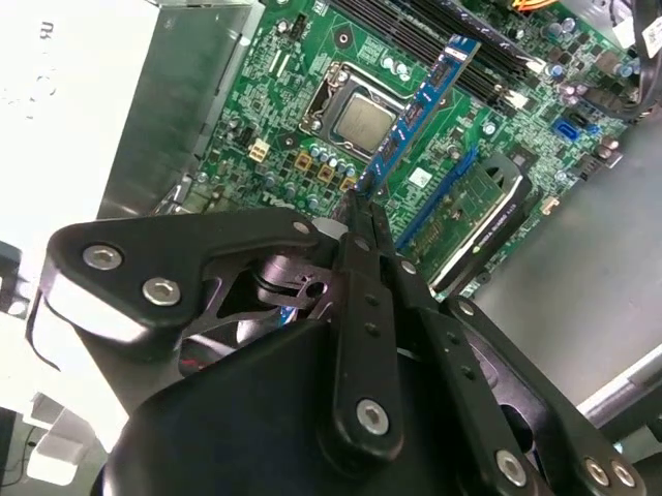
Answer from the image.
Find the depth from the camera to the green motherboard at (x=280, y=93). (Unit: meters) ~0.270 m
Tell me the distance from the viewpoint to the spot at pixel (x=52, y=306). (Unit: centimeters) ~7.3 cm
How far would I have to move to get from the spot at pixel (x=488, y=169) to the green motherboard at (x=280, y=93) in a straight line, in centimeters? ~14.3 cm
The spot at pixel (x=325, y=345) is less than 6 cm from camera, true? No
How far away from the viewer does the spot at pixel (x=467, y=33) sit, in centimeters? ~24.6 cm
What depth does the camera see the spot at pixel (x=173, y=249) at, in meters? ~0.085 m
